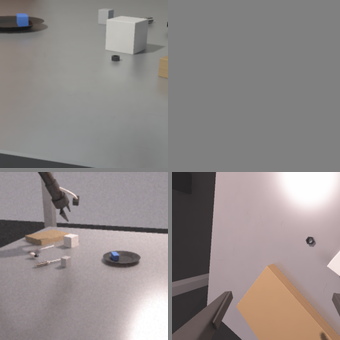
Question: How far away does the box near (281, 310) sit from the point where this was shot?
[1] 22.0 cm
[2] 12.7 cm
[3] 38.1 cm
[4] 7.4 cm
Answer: [1] 22.0 cm

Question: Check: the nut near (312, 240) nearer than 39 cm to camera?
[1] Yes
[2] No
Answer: [1] Yes

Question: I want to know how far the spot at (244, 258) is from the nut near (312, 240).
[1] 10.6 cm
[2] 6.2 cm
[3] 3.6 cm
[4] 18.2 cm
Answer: [4] 18.2 cm

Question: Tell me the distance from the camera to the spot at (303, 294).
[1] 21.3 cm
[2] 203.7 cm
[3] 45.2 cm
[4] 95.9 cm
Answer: [1] 21.3 cm

